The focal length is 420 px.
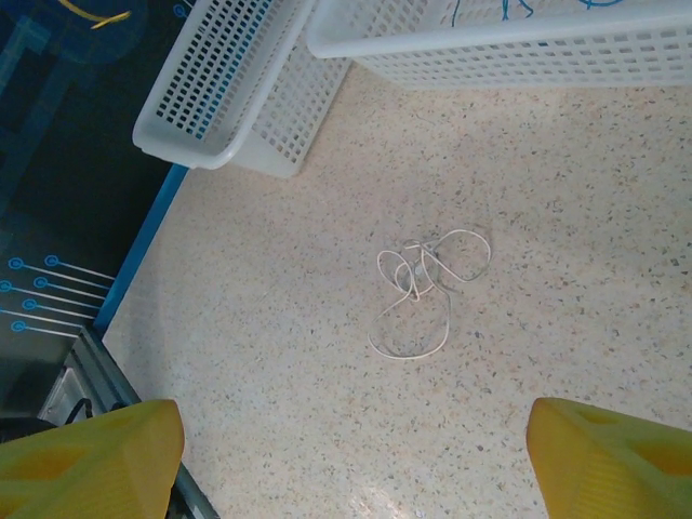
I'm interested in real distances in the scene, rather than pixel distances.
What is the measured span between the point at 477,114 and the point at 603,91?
0.308 feet

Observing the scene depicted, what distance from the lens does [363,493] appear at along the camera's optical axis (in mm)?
309

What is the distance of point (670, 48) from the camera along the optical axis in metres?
0.22

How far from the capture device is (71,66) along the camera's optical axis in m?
0.58

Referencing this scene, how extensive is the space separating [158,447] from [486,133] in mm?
336

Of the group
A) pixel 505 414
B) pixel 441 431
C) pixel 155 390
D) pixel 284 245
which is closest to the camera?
pixel 505 414

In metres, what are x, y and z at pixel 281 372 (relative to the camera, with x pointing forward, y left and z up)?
(0.397, 0.062, -0.102)

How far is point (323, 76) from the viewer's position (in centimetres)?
44.8

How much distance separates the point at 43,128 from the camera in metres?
0.58

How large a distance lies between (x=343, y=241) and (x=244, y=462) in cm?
22.4

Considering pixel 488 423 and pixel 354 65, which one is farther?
pixel 354 65

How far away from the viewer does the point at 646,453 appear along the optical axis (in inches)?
2.78

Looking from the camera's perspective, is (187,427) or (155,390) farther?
(155,390)

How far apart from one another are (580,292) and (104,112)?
26.13 inches

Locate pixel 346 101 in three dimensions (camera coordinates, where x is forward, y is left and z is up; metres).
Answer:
(0.469, 0.001, 0.181)

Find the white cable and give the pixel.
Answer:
(422, 285)

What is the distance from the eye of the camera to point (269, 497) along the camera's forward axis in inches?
14.11

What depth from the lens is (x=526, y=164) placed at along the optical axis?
31.7cm
